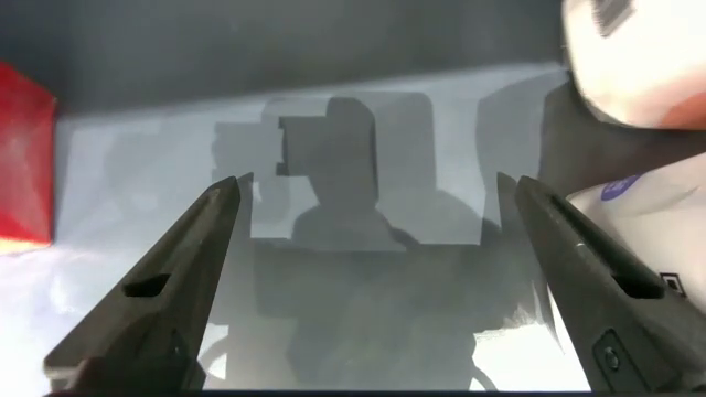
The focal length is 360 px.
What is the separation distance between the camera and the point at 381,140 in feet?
0.488

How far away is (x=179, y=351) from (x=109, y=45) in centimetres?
14.5

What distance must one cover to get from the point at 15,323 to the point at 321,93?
5.67 inches

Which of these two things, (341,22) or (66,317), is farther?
(341,22)

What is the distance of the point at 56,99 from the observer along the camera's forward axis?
5.89 inches

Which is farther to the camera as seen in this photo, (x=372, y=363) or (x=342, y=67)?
(x=342, y=67)

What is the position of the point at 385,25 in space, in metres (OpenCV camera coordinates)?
(0.013, -0.080, 0.161)

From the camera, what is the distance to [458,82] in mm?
156

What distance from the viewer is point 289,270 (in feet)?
0.445

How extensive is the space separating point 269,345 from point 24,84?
13.5 centimetres

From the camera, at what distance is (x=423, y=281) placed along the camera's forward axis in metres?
0.136

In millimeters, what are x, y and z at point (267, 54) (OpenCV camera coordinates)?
(-39, -66, 157)

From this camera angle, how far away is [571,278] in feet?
0.305

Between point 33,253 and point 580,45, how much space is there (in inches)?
8.77

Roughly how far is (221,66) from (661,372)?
171 millimetres

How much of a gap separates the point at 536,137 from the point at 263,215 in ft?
0.383

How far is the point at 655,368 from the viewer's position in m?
0.066

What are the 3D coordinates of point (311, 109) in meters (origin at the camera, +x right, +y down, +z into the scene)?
(-0.019, -0.040, 0.151)

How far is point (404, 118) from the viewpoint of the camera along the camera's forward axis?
15.1 cm

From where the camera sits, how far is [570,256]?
0.092 meters
